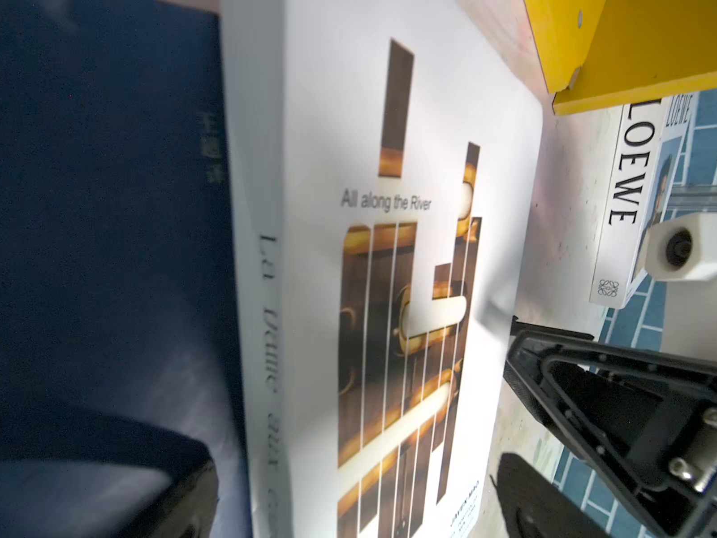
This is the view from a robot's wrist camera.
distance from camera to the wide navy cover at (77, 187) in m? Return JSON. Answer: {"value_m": 0.061}
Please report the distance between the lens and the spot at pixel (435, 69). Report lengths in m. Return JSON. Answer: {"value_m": 0.092}
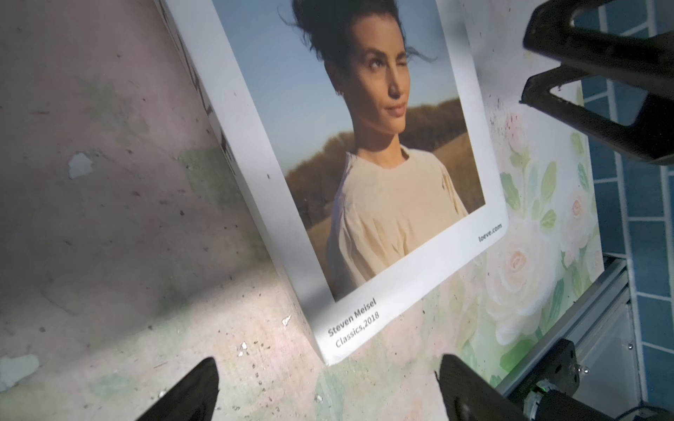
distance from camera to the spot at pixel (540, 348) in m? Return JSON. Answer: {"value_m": 0.295}
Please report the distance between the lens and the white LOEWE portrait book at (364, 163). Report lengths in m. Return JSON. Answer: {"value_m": 0.127}
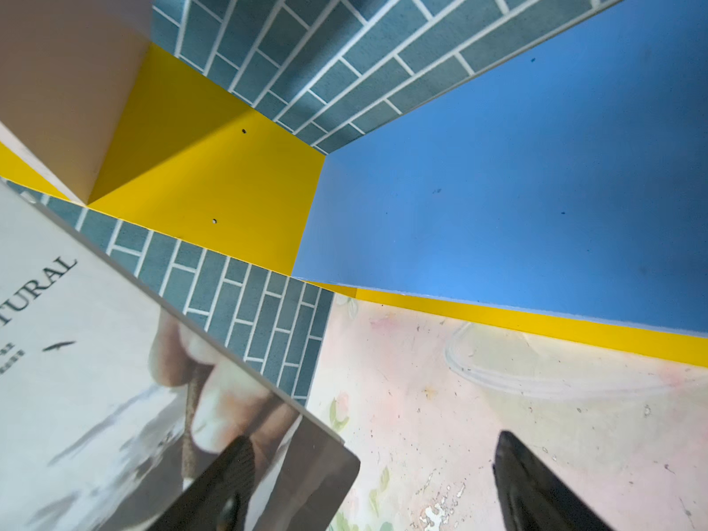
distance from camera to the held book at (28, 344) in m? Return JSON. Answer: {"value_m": 0.142}
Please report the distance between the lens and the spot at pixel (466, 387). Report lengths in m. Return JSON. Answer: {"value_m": 0.351}
